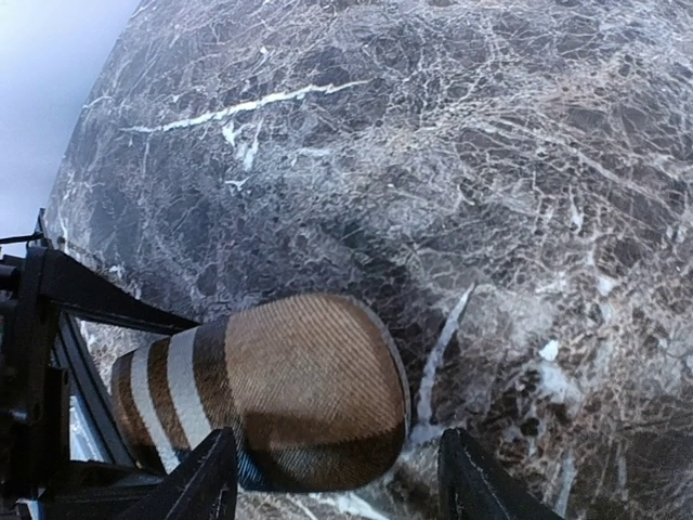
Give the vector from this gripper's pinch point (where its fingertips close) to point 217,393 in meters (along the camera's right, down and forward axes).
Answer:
(-0.037, -0.011, 0.011)

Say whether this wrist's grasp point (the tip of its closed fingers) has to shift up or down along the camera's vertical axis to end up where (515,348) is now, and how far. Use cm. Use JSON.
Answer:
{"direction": "up", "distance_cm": 2.7}

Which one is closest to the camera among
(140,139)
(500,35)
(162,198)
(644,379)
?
(644,379)

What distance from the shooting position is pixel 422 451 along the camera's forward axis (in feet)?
0.347

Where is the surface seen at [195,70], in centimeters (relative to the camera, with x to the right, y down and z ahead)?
(-10.5, -14.2, 23.9)

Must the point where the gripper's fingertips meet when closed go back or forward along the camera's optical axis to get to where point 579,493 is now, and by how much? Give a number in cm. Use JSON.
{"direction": "back", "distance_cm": 1.7}

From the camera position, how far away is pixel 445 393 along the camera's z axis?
0.106 metres

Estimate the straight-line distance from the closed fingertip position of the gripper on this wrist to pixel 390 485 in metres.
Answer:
0.034

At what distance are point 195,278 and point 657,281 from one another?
196mm

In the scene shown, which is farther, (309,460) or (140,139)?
(140,139)

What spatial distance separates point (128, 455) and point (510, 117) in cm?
28.6

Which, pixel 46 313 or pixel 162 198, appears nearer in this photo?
pixel 46 313

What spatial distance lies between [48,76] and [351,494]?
26.15 inches

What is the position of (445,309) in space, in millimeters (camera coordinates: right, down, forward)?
(34, 15, 112)

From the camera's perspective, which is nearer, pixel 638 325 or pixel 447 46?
pixel 638 325

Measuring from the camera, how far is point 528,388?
0.304ft

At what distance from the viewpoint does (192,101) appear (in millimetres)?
228

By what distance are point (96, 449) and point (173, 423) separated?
19.8cm

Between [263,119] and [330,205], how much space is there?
70mm

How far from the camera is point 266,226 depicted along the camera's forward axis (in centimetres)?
16.1

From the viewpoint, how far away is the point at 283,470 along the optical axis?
95mm

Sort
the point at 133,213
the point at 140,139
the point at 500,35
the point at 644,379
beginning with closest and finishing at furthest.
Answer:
the point at 644,379 < the point at 500,35 < the point at 133,213 < the point at 140,139

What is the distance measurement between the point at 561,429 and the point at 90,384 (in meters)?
0.321

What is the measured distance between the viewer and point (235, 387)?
0.101m

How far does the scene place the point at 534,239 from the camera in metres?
0.100

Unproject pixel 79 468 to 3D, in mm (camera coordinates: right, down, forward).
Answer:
(-121, 98, 127)

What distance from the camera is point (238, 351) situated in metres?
0.104
